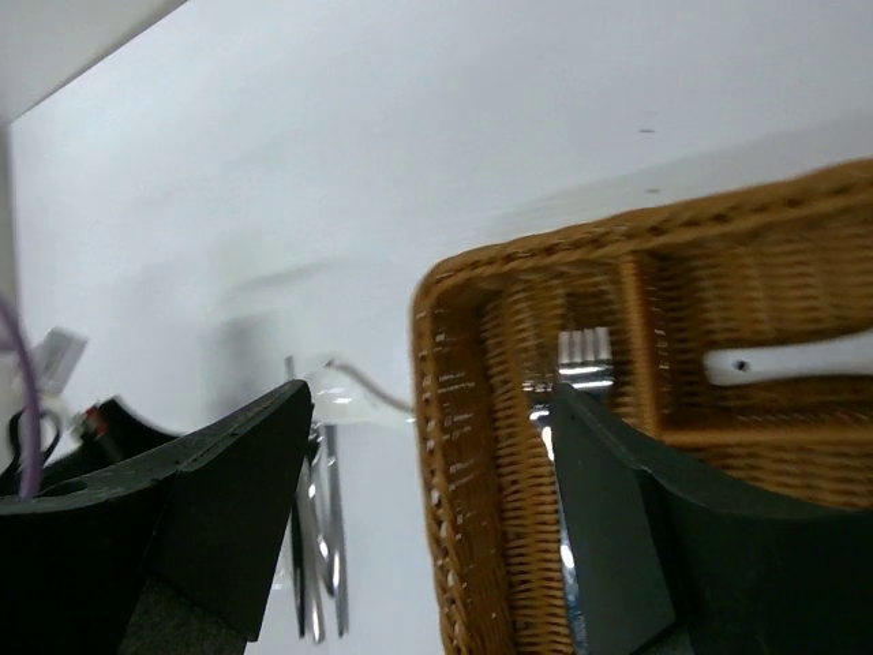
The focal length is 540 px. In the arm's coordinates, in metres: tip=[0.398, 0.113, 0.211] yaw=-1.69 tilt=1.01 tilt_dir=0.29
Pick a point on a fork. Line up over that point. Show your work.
Fork: pixel (587, 369)
Where the gripper would land: (605, 365)
Offset right in the image ≈ -0.010 m
Offset up in the image ≈ -0.002 m
Image right, in the arm's axes = (cos(yaw), sin(yaw)) = (cos(-1.69), sin(-1.69)) = (-0.119, -0.993)
Image up, in the arm's axes = (-sin(yaw), cos(yaw)) = (0.993, -0.119)
Move = offset right × image right + offset up × image up = -0.010 × (-0.119, -0.993) + (-0.002) × (0.993, -0.119) = (-0.001, 0.010) m
New position = tip + move = (0.398, 0.113) + (-0.001, 0.010) = (0.397, 0.123) m
Length of the move = √((-0.001)² + 0.010²) = 0.010 m
Lined up to begin with (within 0.02 m)? 0.010 < 0.02, so yes
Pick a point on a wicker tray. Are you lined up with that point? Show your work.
Wicker tray: pixel (761, 265)
Where the gripper would land: (605, 365)
Offset right in the image ≈ 0.073 m
Offset up in the image ≈ 0.052 m
Image right, in the arm's axes = (cos(yaw), sin(yaw)) = (cos(-1.69), sin(-1.69)) = (-0.119, -0.993)
Image up, in the arm's axes = (-sin(yaw), cos(yaw)) = (0.993, -0.119)
Move = offset right × image right + offset up × image up = 0.073 × (-0.119, -0.993) + 0.052 × (0.993, -0.119) = (0.043, -0.079) m
New position = tip + move = (0.398, 0.113) + (0.043, -0.079) = (0.441, 0.034) m
Length of the move = √(0.043² + (-0.079)²) = 0.090 m
Lined up (within 0.02 m)? 0.090 ≥ 0.02, so no
